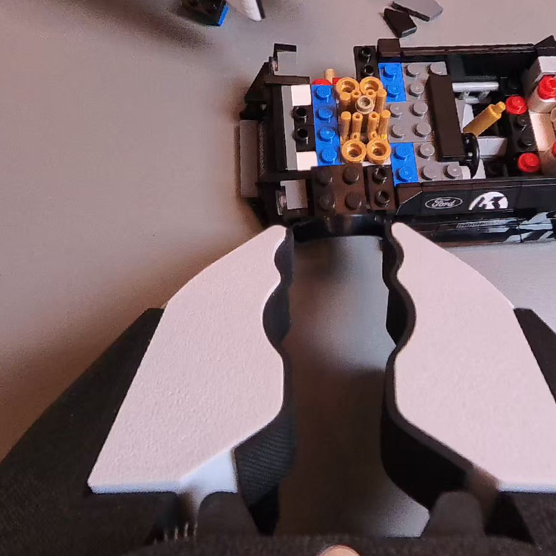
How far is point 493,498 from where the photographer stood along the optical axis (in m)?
0.060

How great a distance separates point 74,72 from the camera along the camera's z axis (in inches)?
7.44

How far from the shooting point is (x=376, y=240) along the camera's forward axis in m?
0.161

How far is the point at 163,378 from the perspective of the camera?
0.272ft

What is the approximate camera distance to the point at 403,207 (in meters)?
0.137

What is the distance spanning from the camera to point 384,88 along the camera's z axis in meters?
0.143

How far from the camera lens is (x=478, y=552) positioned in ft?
0.164

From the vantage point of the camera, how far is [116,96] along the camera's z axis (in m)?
0.185

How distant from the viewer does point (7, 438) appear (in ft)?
0.505
